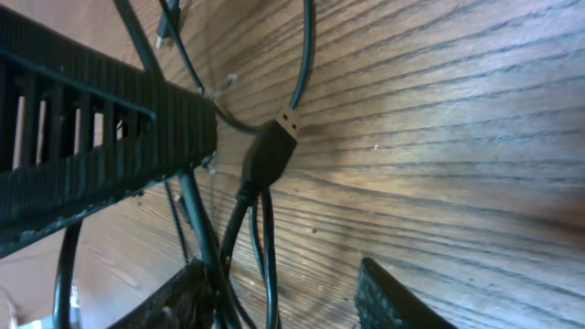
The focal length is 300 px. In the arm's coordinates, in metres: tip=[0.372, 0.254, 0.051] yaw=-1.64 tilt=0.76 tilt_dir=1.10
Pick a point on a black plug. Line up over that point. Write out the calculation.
Black plug: at (163, 33)
Spot straight below the gripper: (374, 222)
Error right in the picture ≈ -0.187 m
Error up in the picture ≈ 0.116 m
Picture right, in the arm's axes = (cos(yaw), sin(yaw)) = (cos(-1.64), sin(-1.64)) = (-0.069, -0.998)
Picture up, in the arm's axes = (-sin(yaw), cos(yaw)) = (0.998, -0.069)
Move = error right × picture right + error up × picture up = -0.187 × (-0.069, -0.998) + 0.116 × (0.998, -0.069) = (0.129, 0.179) m
Target = tip + move = (0.372, 0.254) + (0.129, 0.179) = (0.501, 0.433) m
Distance to move = √(0.129² + 0.179²) = 0.221 m
Lined up before moving (within 0.02 m)? 0.221 ≥ 0.02, so no
